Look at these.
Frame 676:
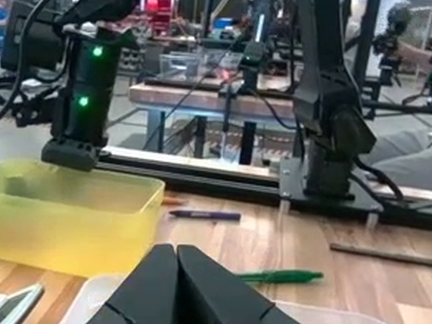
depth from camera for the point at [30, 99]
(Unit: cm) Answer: 52.2 cm.
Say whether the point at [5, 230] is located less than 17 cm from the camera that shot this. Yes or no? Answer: No.
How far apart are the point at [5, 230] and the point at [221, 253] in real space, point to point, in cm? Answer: 21.9 cm.
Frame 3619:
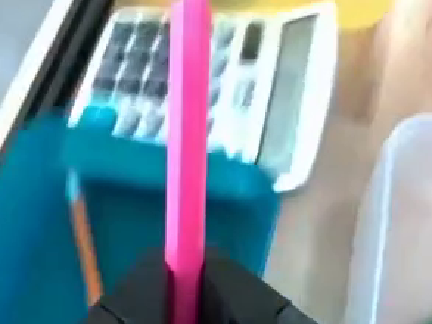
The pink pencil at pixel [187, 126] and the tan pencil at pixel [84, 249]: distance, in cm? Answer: 18.7 cm.
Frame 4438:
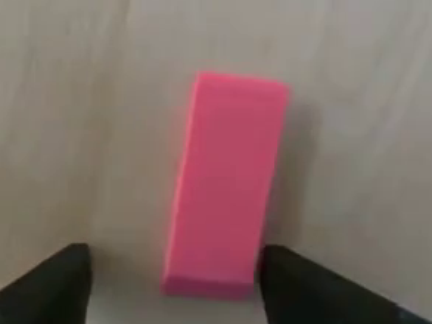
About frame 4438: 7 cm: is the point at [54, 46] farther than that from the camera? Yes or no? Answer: Yes.
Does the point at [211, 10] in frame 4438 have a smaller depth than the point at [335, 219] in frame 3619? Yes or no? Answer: Yes.
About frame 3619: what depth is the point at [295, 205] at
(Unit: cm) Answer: 27.8 cm.
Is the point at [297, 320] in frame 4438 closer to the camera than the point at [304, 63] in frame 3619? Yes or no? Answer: Yes.
